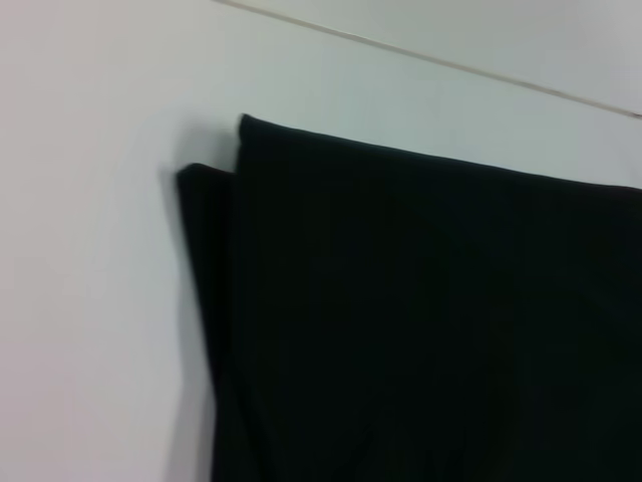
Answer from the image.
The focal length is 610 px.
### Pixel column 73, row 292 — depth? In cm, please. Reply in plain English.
Measured from the camera, pixel column 73, row 292 is 20.4 centimeters away.

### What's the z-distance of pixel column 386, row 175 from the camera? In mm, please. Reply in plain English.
Pixel column 386, row 175 lies at roughly 297 millimeters from the camera.

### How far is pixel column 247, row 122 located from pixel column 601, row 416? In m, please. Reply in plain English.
Pixel column 247, row 122 and pixel column 601, row 416 are 0.214 meters apart.

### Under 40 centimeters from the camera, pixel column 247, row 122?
Yes.

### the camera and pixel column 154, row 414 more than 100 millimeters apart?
Yes.

